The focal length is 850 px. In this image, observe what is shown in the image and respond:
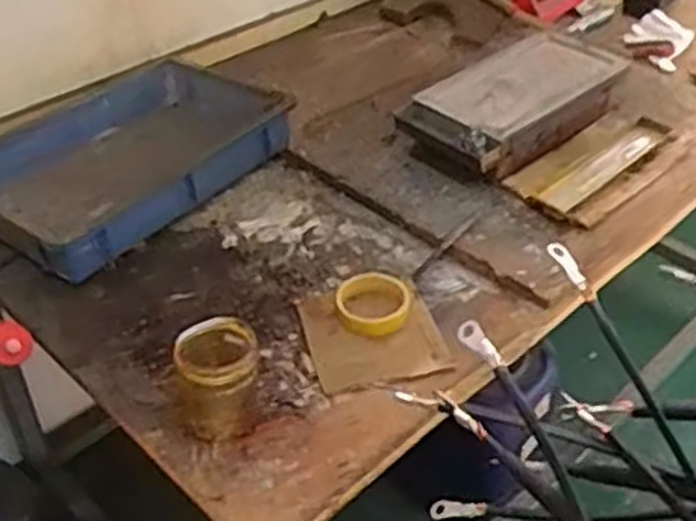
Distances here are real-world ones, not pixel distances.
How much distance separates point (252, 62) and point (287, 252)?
608mm

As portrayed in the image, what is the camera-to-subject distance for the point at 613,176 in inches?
50.70

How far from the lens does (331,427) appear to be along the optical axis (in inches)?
36.82

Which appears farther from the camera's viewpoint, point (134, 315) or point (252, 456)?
point (134, 315)

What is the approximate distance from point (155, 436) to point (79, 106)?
64.9cm

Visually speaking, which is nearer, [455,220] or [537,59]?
[455,220]

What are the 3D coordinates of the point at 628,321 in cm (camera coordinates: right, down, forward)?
(70.7, 15.5, 214.1)

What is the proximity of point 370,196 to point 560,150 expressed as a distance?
0.313 metres

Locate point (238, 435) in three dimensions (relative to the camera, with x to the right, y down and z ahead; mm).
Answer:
(-119, 190, 922)

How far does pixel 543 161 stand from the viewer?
1.311m

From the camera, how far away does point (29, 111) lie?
4.351ft

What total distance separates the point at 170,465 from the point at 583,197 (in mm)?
717

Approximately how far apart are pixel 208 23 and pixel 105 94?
305 millimetres

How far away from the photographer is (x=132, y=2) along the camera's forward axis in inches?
56.50

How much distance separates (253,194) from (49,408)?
748 mm

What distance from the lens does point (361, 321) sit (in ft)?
3.409

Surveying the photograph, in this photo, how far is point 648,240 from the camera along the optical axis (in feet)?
3.992

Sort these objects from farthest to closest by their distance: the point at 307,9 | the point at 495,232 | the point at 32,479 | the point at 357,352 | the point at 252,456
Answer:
the point at 307,9 → the point at 32,479 → the point at 495,232 → the point at 357,352 → the point at 252,456

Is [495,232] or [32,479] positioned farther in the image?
[32,479]

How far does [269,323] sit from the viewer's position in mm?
1074

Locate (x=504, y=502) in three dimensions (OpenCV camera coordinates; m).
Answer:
(0.310, 0.481, 1.689)

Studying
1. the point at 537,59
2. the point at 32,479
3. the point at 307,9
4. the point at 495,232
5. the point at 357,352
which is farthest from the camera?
the point at 307,9

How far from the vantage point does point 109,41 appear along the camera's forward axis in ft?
4.659
